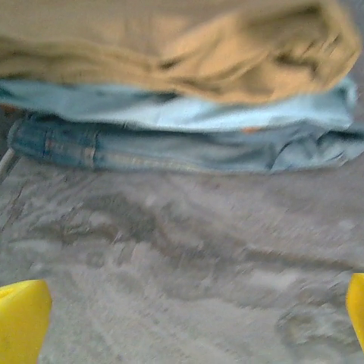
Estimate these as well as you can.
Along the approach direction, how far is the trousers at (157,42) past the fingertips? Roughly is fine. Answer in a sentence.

I'd say 19 cm.

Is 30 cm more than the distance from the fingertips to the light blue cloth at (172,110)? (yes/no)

Yes

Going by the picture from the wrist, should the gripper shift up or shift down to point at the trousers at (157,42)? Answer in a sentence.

Move the hand up.

